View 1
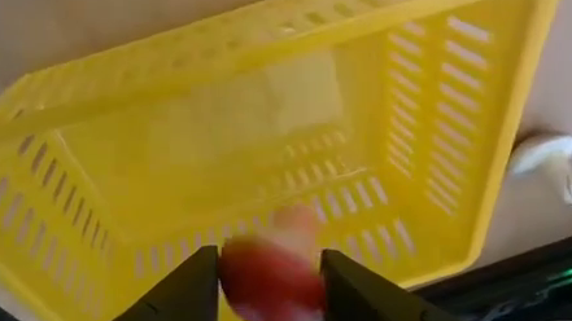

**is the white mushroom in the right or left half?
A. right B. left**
A

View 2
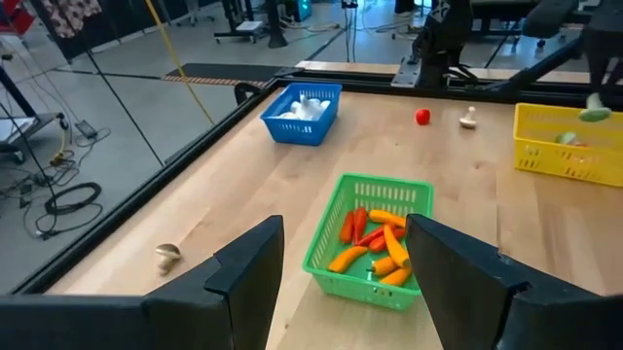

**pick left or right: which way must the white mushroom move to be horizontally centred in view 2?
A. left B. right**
B

